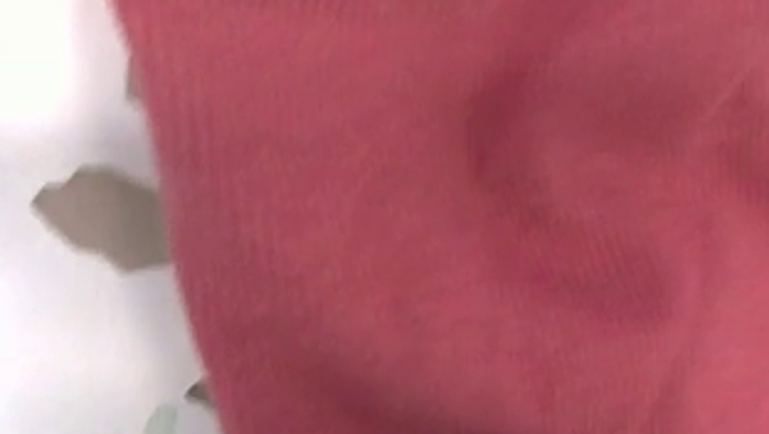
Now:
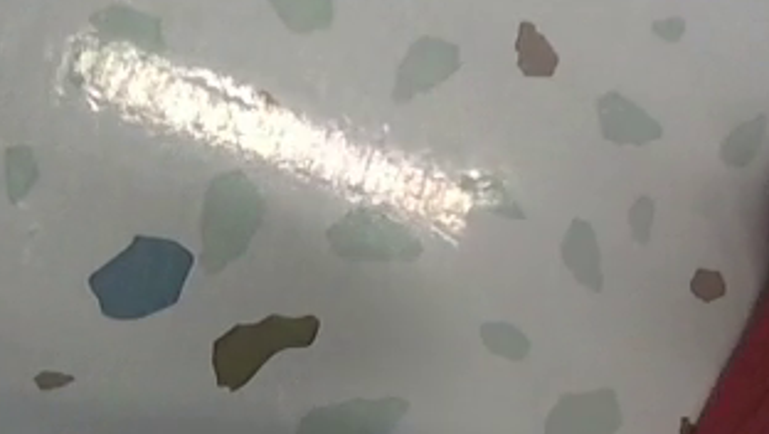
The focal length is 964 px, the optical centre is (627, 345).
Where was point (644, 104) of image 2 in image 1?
out of view
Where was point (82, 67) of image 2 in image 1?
out of view
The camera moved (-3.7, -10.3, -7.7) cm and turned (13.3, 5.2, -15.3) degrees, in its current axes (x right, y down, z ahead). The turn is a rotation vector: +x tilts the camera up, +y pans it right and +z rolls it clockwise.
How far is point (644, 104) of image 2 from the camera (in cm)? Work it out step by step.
In image 1: out of view, so can't triangulate
Depth by eye ≈ 20.1 cm
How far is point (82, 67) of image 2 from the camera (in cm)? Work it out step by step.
In image 1: out of view, so can't triangulate
Depth by eye ≈ 14.4 cm
